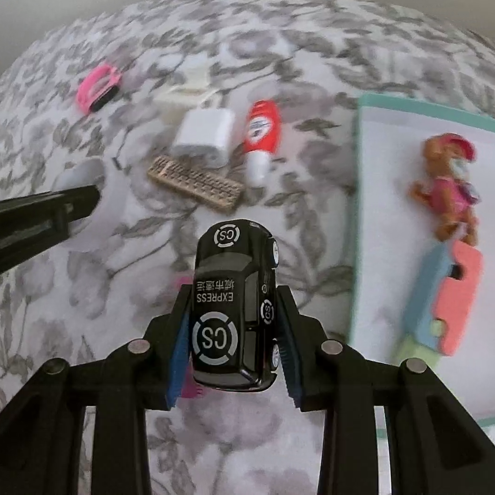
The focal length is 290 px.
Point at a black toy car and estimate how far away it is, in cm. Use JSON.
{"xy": [233, 303], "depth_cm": 9.4}
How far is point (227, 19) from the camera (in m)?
0.335
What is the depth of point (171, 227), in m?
0.211
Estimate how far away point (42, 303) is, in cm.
20.6
